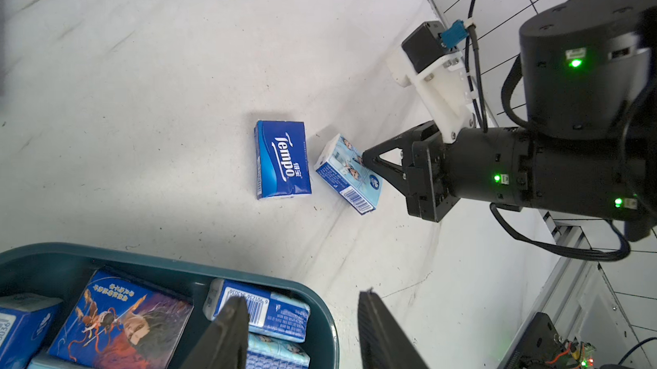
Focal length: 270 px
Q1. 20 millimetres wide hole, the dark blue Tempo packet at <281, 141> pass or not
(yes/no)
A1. no

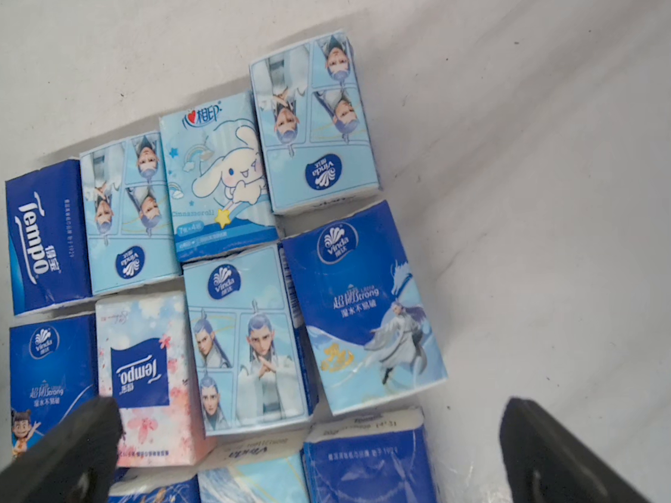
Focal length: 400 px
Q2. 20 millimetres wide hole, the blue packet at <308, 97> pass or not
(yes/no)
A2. no

